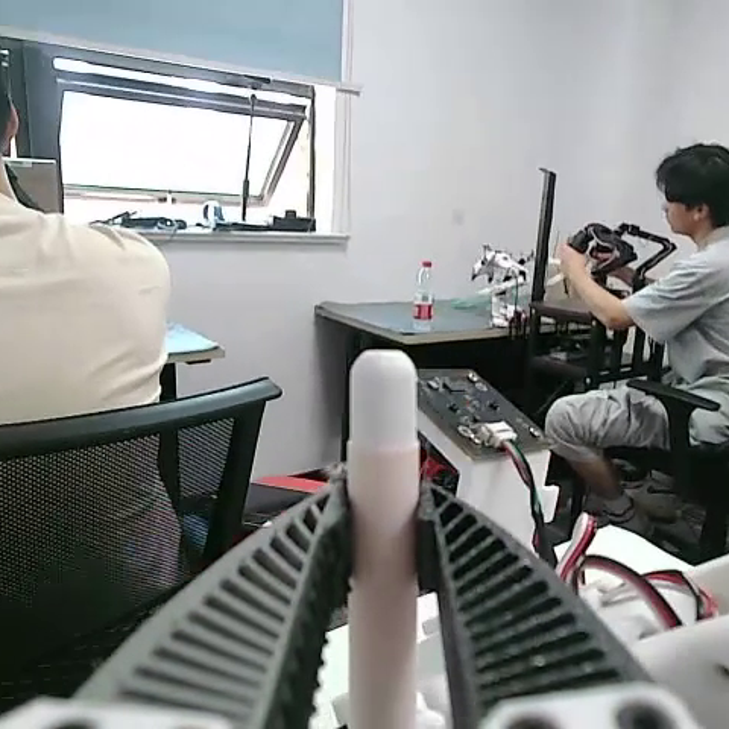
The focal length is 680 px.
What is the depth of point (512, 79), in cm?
272.6
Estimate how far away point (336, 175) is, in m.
2.412
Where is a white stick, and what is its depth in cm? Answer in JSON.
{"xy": [383, 410], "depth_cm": 12.3}
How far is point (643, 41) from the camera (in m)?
2.978
